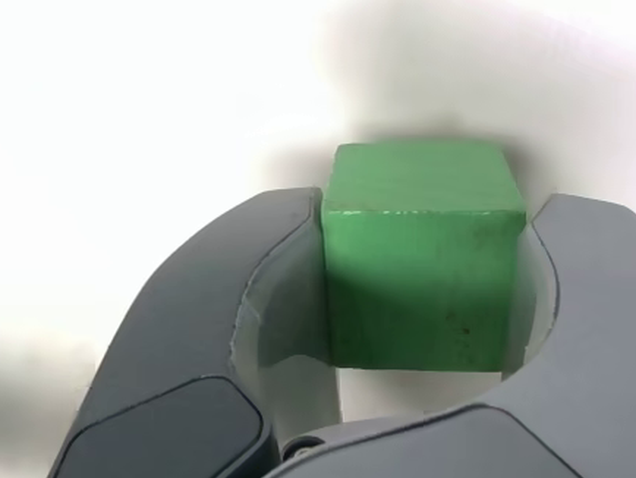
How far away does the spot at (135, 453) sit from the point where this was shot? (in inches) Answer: Roughly 2.6 inches from the viewpoint.
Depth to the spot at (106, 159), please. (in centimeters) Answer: I'd say 20.8 centimeters.
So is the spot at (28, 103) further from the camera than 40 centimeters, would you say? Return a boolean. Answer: false
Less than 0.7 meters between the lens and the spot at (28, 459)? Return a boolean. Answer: true
